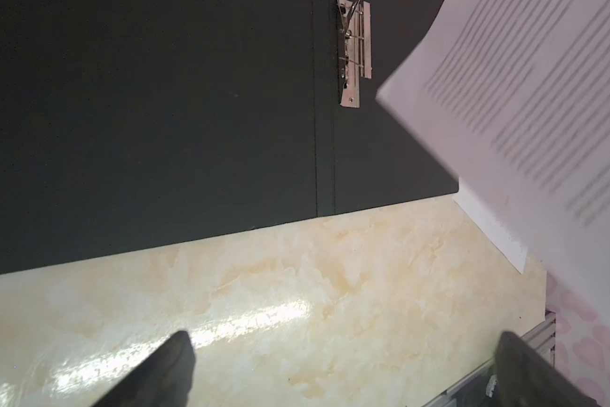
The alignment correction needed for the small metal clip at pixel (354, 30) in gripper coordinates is 2 cm to the right and 6 cm up.
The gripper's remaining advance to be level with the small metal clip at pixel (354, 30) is 30 cm.
